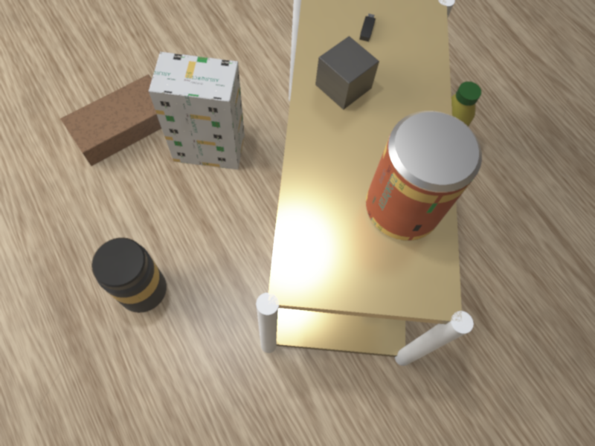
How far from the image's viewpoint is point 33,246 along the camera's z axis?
0.678 metres

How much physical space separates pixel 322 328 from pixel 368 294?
0.205 metres

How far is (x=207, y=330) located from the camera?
0.645 m

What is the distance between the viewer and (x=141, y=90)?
74.3cm

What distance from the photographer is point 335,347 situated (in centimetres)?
63.0

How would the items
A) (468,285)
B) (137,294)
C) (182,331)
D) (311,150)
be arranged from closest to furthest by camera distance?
(311,150), (137,294), (182,331), (468,285)

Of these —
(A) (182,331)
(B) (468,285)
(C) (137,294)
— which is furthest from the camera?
(B) (468,285)

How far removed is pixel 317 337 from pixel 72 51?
61.0 cm

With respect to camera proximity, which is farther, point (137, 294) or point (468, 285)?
point (468, 285)

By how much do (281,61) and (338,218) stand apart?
1.455ft

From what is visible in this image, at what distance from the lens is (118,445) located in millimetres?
586

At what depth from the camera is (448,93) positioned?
1.784 ft

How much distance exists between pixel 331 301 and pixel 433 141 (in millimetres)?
164

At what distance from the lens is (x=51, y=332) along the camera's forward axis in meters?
0.634

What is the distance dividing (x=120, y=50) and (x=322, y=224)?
54.8 cm

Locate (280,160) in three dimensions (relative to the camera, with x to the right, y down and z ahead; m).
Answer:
(-0.025, -0.094, 0.751)

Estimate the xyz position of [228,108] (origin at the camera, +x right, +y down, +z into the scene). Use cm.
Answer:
(-8.4, -13.9, 60.3)

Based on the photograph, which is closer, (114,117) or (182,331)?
(182,331)

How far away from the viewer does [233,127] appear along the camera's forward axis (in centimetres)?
64.0

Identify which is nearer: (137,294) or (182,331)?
(137,294)

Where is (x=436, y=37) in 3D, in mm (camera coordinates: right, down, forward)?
(162, -215, 575)

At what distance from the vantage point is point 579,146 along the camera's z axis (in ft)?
2.584

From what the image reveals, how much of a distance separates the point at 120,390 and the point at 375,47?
51.1 centimetres
